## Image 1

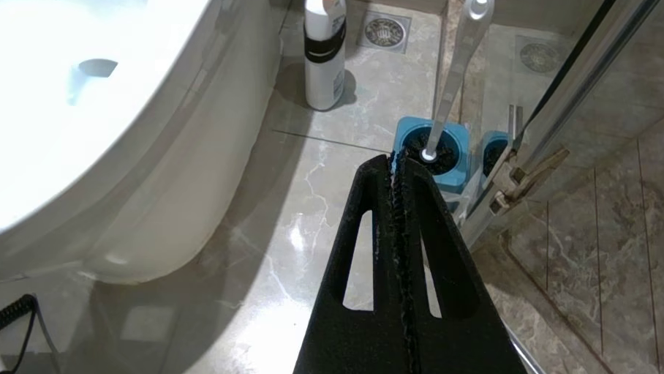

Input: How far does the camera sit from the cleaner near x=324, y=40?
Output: 701mm.
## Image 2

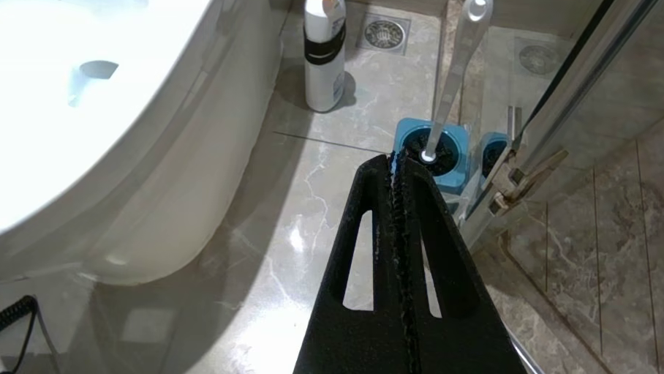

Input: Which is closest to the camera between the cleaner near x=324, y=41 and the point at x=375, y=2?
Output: The cleaner near x=324, y=41.
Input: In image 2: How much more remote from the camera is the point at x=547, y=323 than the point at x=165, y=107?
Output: 227mm.
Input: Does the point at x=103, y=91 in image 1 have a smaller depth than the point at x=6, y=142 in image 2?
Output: Yes.
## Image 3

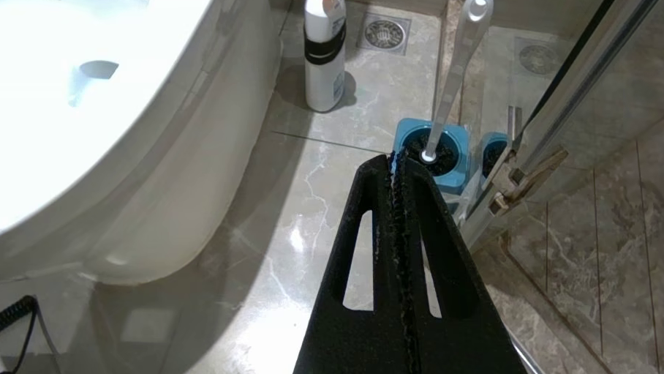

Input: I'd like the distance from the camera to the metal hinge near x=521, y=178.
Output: 441mm.
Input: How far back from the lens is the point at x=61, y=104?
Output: 595mm.
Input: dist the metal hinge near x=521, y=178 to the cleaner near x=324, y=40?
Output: 384mm.
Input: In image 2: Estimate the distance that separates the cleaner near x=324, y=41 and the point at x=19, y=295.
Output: 594mm.
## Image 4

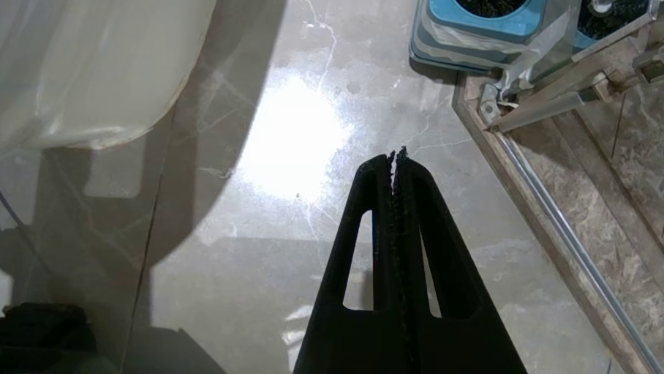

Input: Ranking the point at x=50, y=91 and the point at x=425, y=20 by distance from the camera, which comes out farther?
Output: The point at x=425, y=20.
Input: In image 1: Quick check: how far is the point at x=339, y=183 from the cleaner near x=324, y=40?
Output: 228mm.
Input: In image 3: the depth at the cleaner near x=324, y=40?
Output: 701mm.
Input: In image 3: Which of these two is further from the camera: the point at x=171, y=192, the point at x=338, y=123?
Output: The point at x=338, y=123.
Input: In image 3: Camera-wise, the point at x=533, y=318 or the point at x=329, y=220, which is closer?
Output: The point at x=533, y=318.
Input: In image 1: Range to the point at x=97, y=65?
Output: 618mm.
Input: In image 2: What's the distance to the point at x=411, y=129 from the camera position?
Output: 644mm.
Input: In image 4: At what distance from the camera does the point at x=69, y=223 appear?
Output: 587mm.
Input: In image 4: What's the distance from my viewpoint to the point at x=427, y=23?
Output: 425mm.
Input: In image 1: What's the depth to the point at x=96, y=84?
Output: 621mm.
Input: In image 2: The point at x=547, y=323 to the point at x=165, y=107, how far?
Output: 563mm.
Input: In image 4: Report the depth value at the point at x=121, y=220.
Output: 584mm.
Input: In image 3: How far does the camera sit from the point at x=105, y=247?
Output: 485mm.
